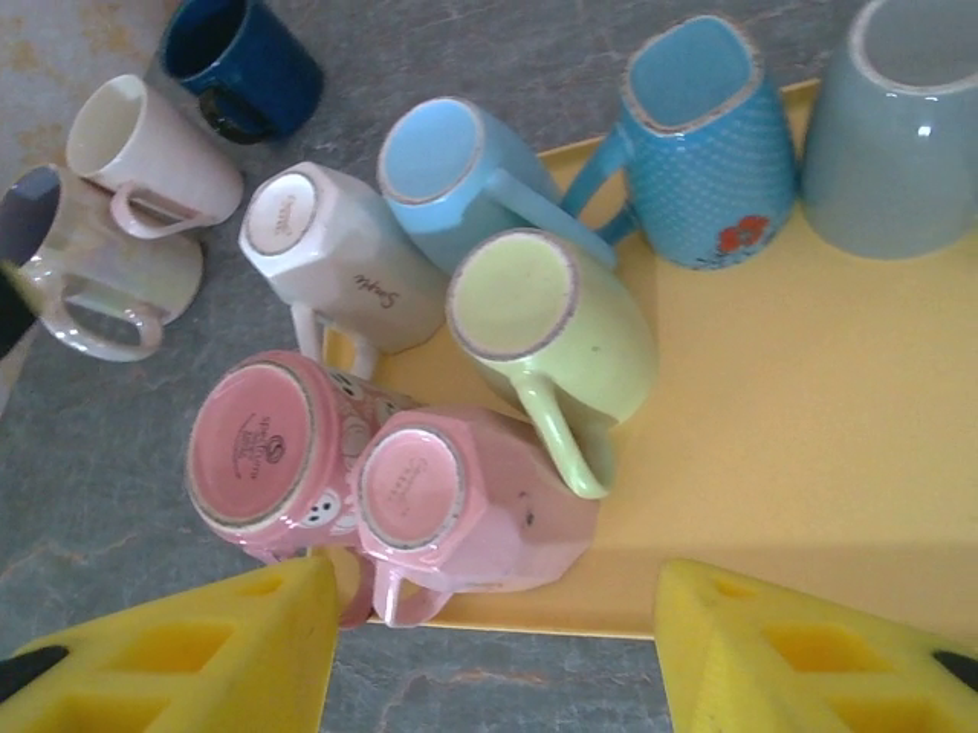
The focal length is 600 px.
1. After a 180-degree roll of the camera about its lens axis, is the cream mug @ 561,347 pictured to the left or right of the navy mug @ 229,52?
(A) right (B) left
B
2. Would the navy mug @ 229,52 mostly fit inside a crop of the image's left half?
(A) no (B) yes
B
